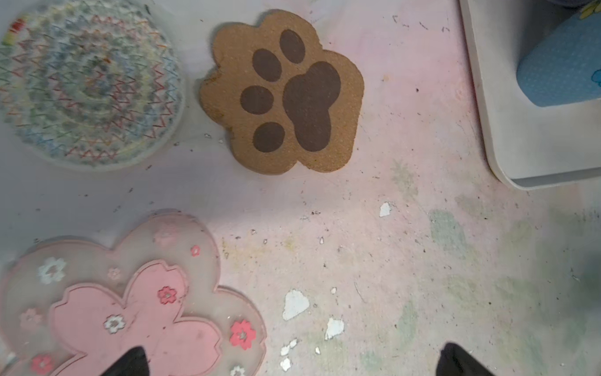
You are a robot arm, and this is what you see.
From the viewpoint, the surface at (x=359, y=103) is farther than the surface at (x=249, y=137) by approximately 3 centimetres.
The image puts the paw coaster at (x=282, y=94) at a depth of 22 centimetres.
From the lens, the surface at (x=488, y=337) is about 27 centimetres away.
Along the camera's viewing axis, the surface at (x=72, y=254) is 17 centimetres out.
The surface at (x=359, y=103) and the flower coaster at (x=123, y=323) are 22 centimetres apart.
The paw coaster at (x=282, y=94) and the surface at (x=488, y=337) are 27 centimetres apart.
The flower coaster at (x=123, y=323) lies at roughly 18 centimetres from the camera.
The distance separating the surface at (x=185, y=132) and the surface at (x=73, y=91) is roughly 7 centimetres.
